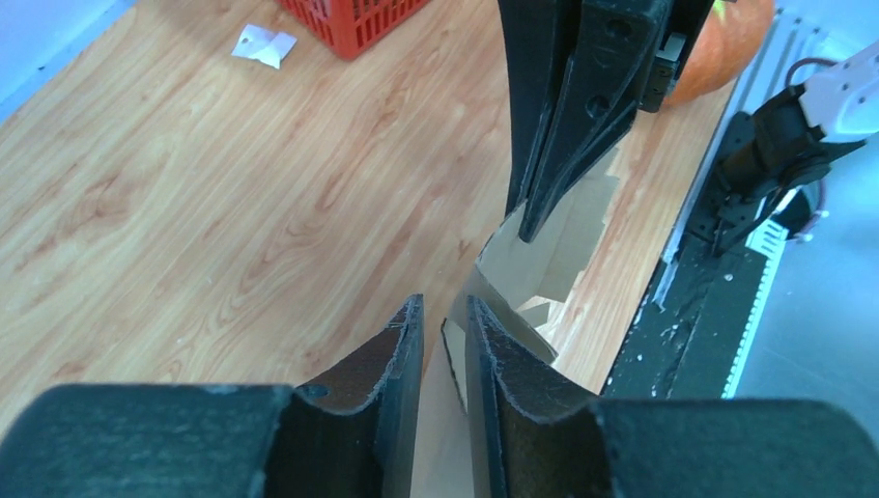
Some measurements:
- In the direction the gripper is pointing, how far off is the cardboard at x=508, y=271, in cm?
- 5.3 centimeters
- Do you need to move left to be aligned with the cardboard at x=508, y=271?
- no
